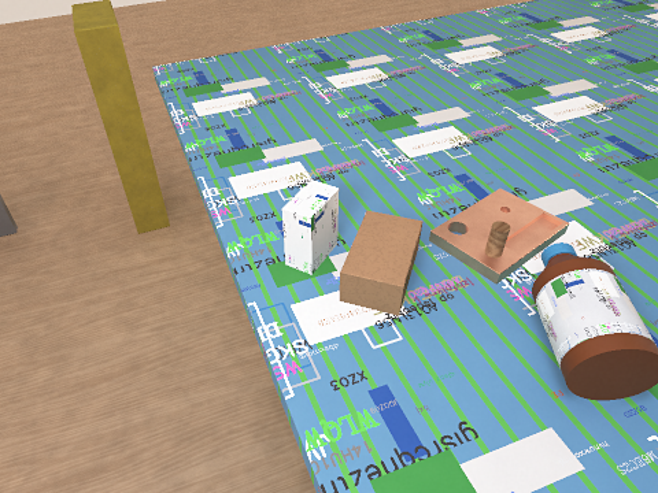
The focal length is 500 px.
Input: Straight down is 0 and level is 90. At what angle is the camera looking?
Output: 48°.
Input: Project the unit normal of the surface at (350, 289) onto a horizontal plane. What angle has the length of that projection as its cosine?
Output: 0°.
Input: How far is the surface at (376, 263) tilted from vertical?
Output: 90°.
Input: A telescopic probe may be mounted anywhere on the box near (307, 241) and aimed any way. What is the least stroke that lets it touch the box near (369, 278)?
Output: 1 in.
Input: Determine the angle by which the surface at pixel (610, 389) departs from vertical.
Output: 0°.
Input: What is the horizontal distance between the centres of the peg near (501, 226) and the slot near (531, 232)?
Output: 2 in.
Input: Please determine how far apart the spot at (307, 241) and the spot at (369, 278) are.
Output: 3 in.
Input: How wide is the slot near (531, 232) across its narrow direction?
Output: 1 in.
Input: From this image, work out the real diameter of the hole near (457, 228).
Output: 1 in.
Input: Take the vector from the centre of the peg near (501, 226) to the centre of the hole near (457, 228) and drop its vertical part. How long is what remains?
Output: 2 in.
